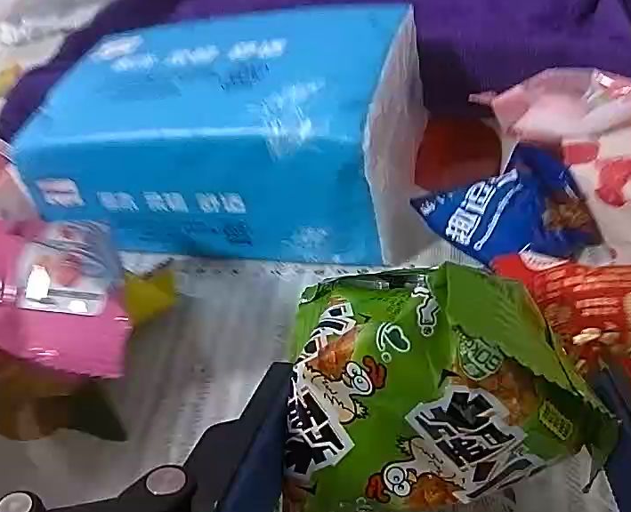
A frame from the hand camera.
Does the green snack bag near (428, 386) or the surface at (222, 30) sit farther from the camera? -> That would be the surface at (222, 30).
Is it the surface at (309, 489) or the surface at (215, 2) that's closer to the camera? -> The surface at (309, 489) is nearer.
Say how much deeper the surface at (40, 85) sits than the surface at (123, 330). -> 6.2 inches.
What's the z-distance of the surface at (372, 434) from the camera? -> I'd say 3.6 inches.
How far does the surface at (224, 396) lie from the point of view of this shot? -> Estimated at 6.6 inches.
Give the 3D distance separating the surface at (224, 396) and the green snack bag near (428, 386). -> Estimated: 3.9 inches.
